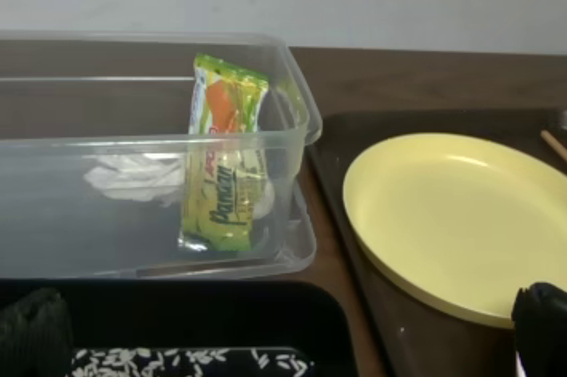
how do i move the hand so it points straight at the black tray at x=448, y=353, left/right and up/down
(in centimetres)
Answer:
Move the gripper 8.5 centimetres to the right and 15.5 centimetres down.
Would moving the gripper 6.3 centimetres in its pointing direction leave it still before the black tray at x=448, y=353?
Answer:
yes
